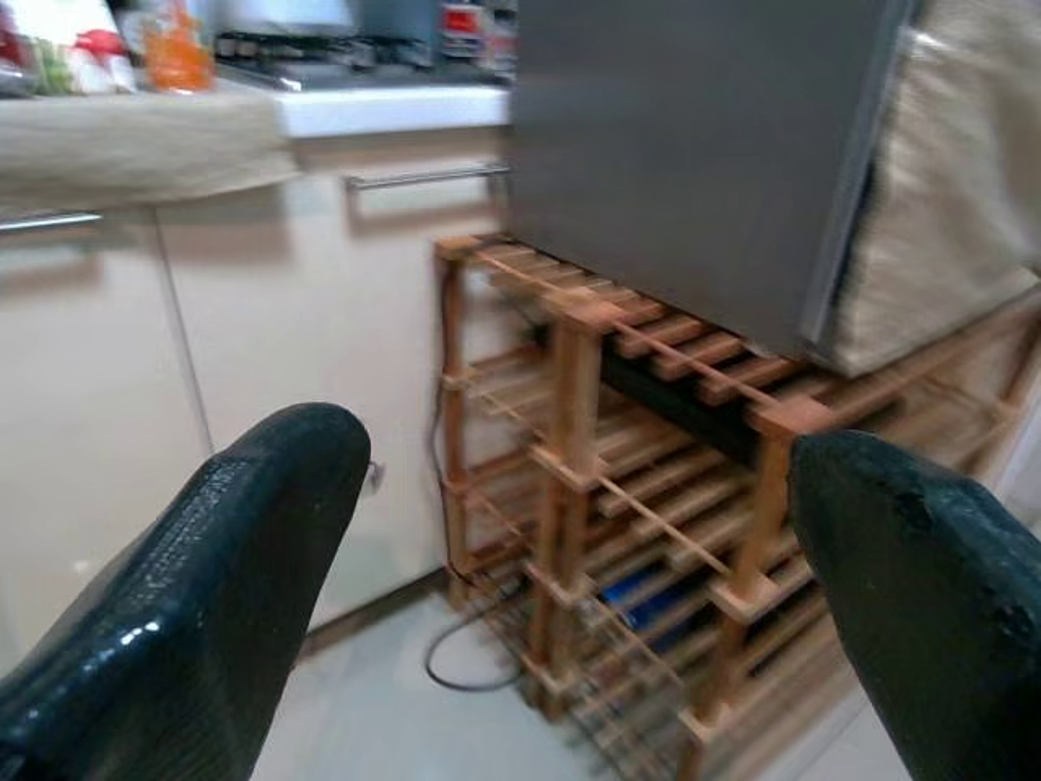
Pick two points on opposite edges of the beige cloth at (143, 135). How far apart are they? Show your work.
Actual size ≈ 8.3 cm
Opposite edges: (141, 95), (148, 202)
Apparent size = √((148 − 141)² + (202 − 95)²) = 107 px
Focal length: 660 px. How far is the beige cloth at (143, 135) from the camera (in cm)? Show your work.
Depth = focal length × actual size ÷ apparent size = 660 × 8.3 ÷ 107 = 51.2 cm
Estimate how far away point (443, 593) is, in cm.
106.5
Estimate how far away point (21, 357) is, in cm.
56.1
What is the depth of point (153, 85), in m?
0.57
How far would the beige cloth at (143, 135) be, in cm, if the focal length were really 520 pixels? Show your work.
Depth = focal length × actual size ÷ apparent size = 520 × 8.3 ÷ 107 = 40.3 cm
